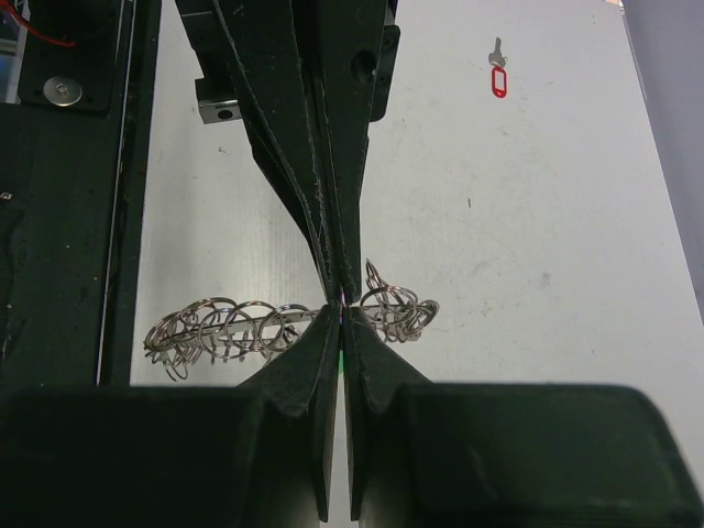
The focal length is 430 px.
At what distance from the camera does point (199,279) appear in inches?

Around 15 inches.

So is point (161,259) further from the camera than 8 inches, would you say?

Yes.

Give me the range from the camera to point (100,365). [inches]

Around 14 inches.

Depth estimate for point (701,216), please. [inches]

Around 24 inches.

what depth is point (550,196) at
[inches]

Around 22 inches.

In terms of distance from the camera, by what margin does point (64,78) exceed point (58,365) in inches?

Around 2 inches.

